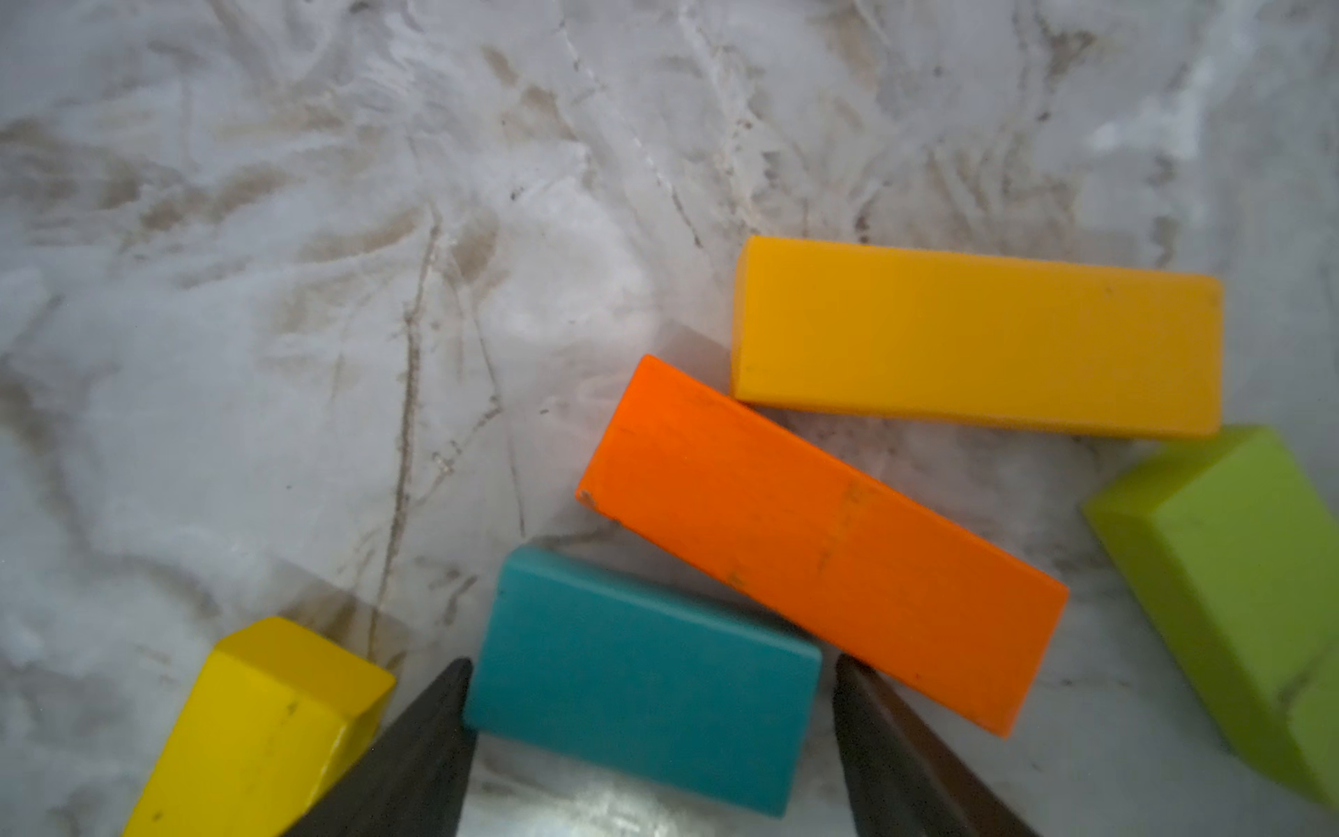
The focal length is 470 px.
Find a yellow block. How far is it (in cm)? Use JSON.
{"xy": [268, 724], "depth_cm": 8.3}
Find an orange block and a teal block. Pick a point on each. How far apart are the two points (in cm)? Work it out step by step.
Orange block: pixel (819, 544), depth ≈ 8.6 cm
Teal block: pixel (637, 689), depth ≈ 8.3 cm
Gap in the image plane ≈ 4.1 cm
Depth gap = 8.6 - 8.3 = 0.3 cm
Total distance = √(gap in the image plane² + depth gap²) = √(4.1² + 0.3²) = 4.1 cm
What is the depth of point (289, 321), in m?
0.101
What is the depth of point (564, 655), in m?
0.083
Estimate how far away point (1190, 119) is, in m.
0.104
